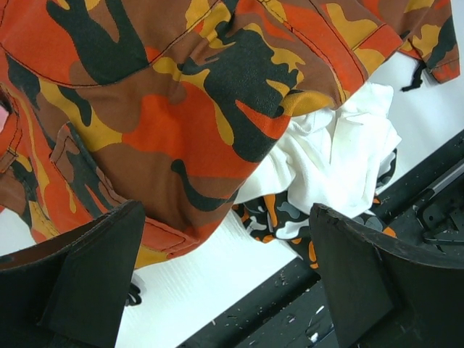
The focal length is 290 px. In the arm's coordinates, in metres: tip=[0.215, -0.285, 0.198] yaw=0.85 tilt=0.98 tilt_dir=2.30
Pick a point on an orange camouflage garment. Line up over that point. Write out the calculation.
Orange camouflage garment: at (166, 108)
Spot straight below the gripper: (213, 208)
Error right in the image ≈ -0.034 m
Error up in the image ≈ 0.072 m
Image right, in the arm's axes = (cos(yaw), sin(yaw)) = (cos(0.85), sin(0.85)) = (0.660, 0.751)
Image up, in the arm's axes = (-sin(yaw), cos(yaw)) = (-0.751, 0.660)
Move = error right × image right + error up × image up = -0.034 × (0.660, 0.751) + 0.072 × (-0.751, 0.660) = (-0.077, 0.022) m
Target = tip + move = (0.215, -0.285) + (-0.077, 0.022) = (0.138, -0.263) m
Distance to move = √((-0.077)² + 0.022²) = 0.080 m
Lined up already (within 0.02 m)? 0.080 ≥ 0.02, so no
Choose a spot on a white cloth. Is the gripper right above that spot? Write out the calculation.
White cloth: at (333, 159)
Spot straight below the gripper: (213, 208)
Error right in the image ≈ 0.112 m
Error up in the image ≈ 0.042 m
Image right, in the arm's axes = (cos(yaw), sin(yaw)) = (cos(0.85), sin(0.85)) = (0.660, 0.751)
Image up, in the arm's axes = (-sin(yaw), cos(yaw)) = (-0.751, 0.660)
Move = error right × image right + error up × image up = 0.112 × (0.660, 0.751) + 0.042 × (-0.751, 0.660) = (0.042, 0.112) m
Target = tip + move = (0.215, -0.285) + (0.042, 0.112) = (0.257, -0.173) m
Distance to move = √(0.042² + 0.112²) = 0.120 m
Lined up (within 0.02 m)? 0.120 ≥ 0.02, so no
